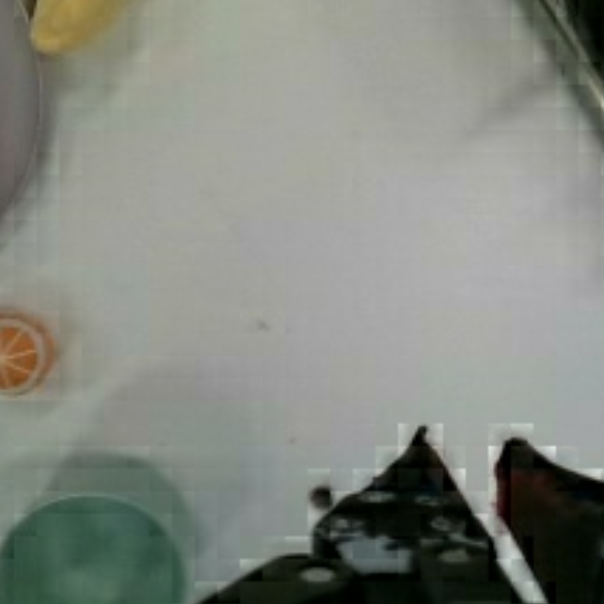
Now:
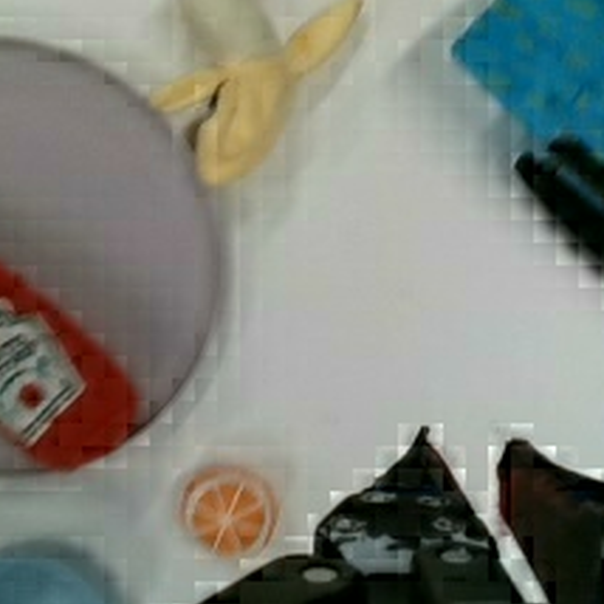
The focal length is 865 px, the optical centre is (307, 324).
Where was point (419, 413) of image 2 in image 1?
hidden
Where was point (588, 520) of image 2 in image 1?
on the gripper
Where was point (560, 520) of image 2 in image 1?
on the gripper
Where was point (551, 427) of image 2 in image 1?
out of view
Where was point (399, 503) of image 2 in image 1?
on the gripper
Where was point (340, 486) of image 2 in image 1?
hidden
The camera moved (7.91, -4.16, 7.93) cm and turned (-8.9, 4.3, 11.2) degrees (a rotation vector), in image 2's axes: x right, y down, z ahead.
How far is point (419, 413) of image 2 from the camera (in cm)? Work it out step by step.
In image 1: hidden, so can't triangulate
Depth by eye ≈ 49.3 cm
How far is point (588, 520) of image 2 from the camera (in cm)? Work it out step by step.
In image 1: it moves with the camera, so can't triangulate
Depth by eye ≈ 13.6 cm
